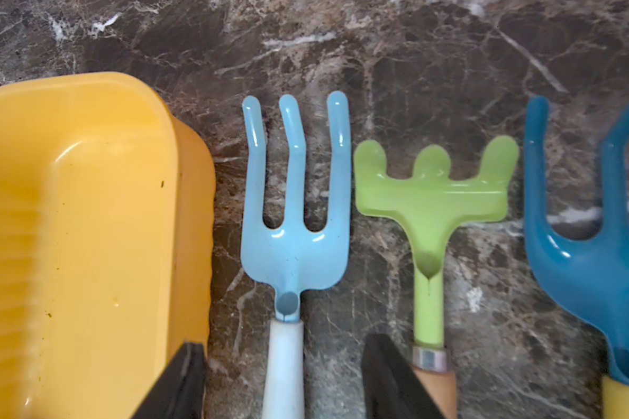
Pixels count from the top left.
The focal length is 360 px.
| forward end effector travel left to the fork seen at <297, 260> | 9.2 centimeters |
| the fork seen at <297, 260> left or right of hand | right |
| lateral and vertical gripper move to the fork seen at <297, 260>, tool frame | right by 1.2 centimeters, down by 4.7 centimeters |
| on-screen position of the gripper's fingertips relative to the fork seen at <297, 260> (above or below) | below |
